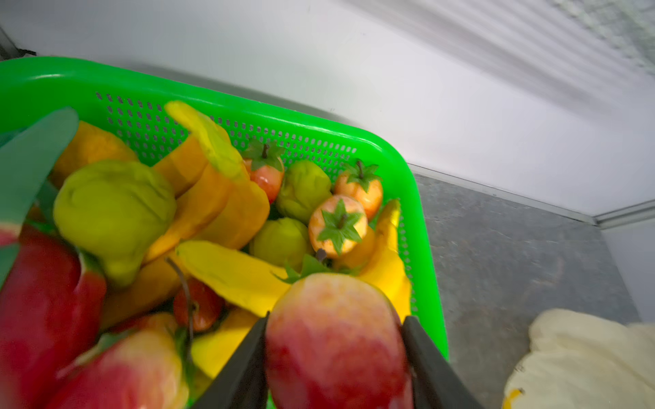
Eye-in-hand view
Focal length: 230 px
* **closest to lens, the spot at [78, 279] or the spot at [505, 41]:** the spot at [78, 279]
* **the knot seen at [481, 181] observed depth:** can't see any knot
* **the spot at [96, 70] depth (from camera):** 19.0 cm
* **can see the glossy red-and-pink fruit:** yes
